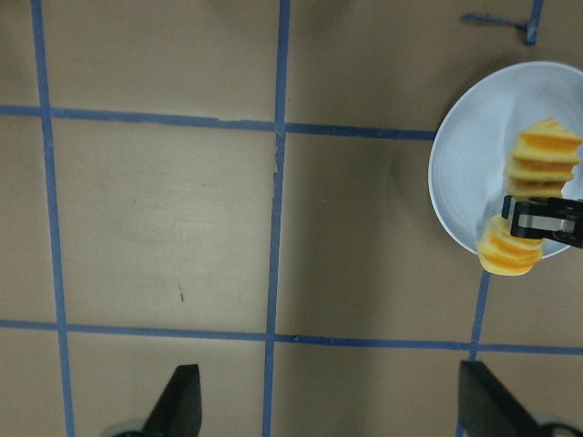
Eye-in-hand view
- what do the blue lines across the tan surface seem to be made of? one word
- tape
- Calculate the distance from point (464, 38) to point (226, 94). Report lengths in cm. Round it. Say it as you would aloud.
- twenty-four centimetres
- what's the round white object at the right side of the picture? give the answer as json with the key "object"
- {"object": "plate"}
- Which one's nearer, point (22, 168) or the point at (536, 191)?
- the point at (536, 191)
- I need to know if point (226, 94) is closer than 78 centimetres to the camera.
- yes
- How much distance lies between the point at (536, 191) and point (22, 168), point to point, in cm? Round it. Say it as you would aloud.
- fifty-one centimetres
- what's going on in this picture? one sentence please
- a tan surface marked with a grid of blue lines is seen from above, with a white plate on the right holding ridged yellow-orange pieces and a black object overlapping it.
